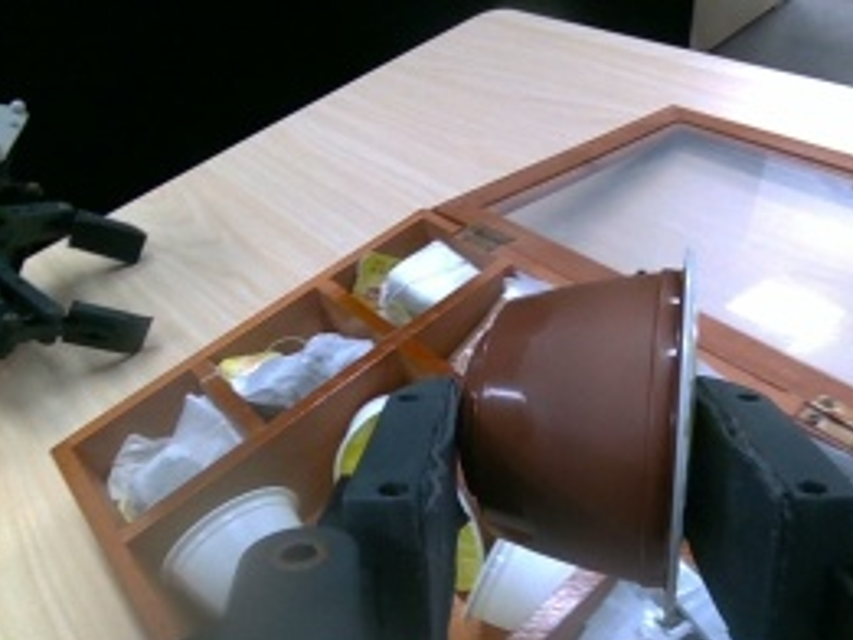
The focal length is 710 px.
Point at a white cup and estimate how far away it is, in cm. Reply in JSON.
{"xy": [250, 514], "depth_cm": 24.5}
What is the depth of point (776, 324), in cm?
31.3
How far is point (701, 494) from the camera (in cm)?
9.2
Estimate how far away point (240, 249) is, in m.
0.45
